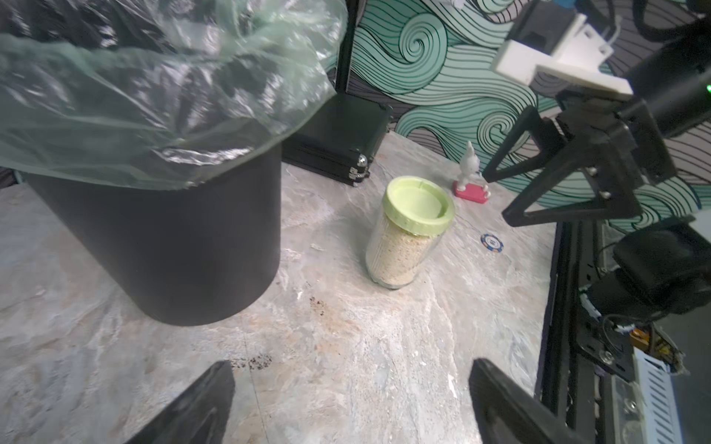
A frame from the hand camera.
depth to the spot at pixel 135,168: 0.126 meters
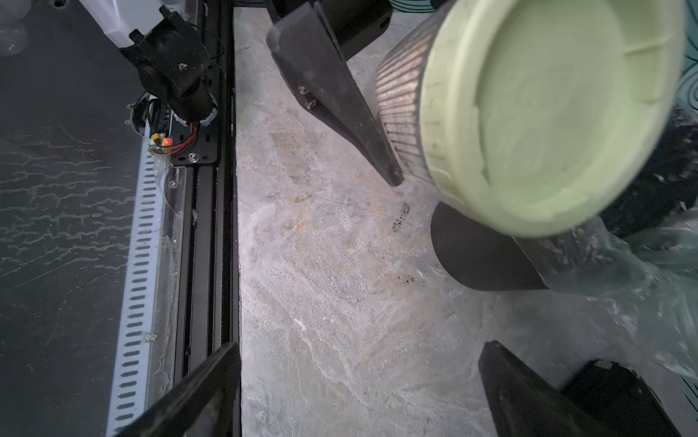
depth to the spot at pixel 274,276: 0.385 meters
